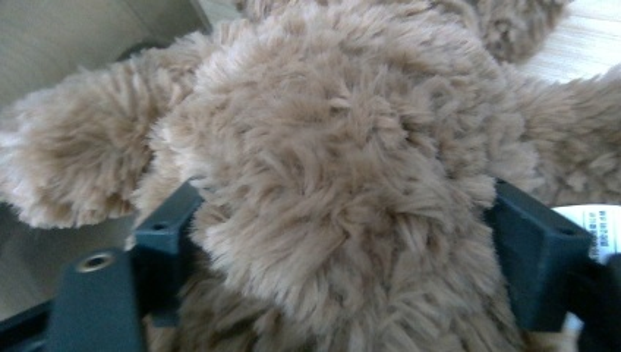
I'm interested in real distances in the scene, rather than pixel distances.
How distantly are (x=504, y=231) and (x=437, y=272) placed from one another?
0.022 meters

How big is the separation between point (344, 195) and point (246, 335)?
0.035 m

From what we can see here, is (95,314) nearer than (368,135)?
Yes

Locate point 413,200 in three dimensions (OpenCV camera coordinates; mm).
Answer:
(23, 5, 70)

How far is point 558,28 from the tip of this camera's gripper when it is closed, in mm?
156

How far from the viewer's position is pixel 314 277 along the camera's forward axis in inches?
2.52

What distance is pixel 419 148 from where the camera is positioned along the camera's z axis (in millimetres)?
76

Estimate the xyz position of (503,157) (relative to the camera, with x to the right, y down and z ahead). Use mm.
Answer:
(54, -5, 88)

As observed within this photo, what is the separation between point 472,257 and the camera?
72 mm

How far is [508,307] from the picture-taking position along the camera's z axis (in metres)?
0.072

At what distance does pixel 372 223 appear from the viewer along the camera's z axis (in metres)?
0.068

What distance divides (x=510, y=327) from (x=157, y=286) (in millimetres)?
78

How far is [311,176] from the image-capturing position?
70mm

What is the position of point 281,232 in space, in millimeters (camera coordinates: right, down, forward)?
(-6, 12, 67)

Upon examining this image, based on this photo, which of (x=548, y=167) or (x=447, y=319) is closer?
(x=447, y=319)

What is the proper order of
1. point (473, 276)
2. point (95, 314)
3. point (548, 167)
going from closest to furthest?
point (95, 314)
point (473, 276)
point (548, 167)

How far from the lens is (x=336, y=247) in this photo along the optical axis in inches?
2.60

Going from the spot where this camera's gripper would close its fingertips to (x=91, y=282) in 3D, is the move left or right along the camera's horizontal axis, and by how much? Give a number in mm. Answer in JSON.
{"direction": "left", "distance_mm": 48}

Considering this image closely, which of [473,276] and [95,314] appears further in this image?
[473,276]

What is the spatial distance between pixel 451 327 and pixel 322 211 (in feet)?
0.118

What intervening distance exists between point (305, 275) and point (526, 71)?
16.5 centimetres

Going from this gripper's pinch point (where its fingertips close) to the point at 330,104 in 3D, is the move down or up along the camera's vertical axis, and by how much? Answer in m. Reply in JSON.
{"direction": "up", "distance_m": 0.023}

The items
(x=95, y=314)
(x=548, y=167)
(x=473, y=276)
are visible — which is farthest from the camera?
(x=548, y=167)

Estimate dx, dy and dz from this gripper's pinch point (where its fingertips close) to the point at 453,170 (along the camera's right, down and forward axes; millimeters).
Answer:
(27, -8, -34)

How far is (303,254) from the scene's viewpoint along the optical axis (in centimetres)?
6.5

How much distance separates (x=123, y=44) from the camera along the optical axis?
26.0 centimetres
